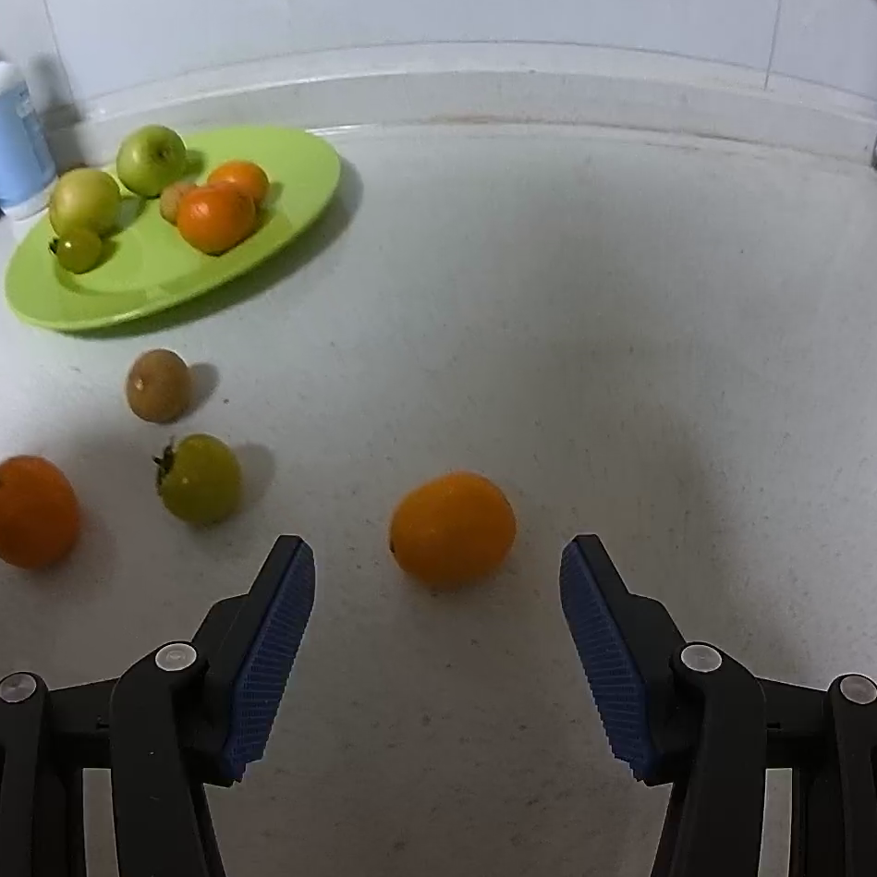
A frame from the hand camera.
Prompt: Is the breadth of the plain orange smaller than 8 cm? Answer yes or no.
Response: Yes.

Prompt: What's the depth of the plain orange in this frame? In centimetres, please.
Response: 15.0 cm.

